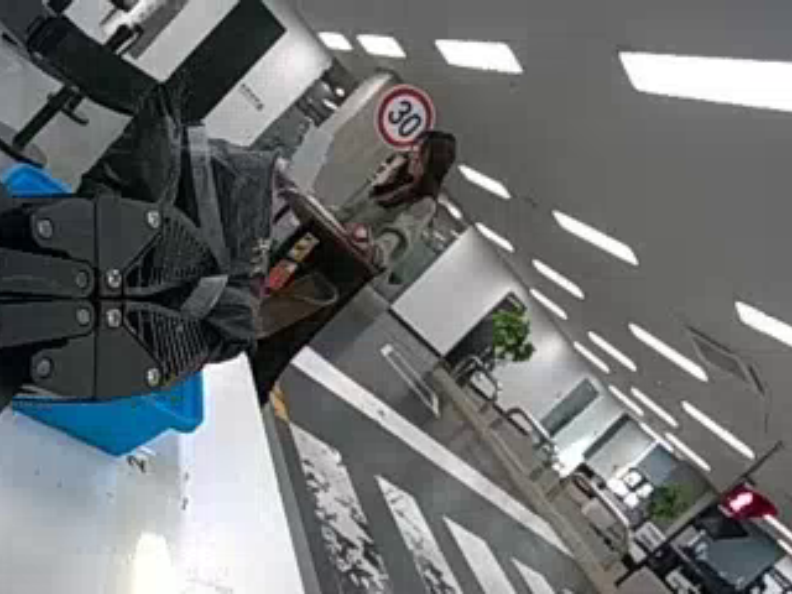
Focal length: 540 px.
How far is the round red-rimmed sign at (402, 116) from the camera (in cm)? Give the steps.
Actual span ≈ 40.9 cm
Edge pixels: (382, 137), (424, 95)
Apparent span = √((424 − 382)² + (137 − 95)²) = 59 px
Distance = focal length × actual span / apparent span = 540 × 40.9 / 59 = 374.3 cm
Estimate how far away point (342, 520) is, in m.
2.435
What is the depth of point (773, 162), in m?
2.731
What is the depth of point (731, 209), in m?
3.253
